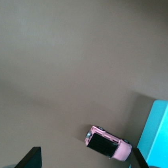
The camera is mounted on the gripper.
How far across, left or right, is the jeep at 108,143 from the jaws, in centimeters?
right by 4.0
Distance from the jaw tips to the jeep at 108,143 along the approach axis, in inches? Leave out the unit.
8.3
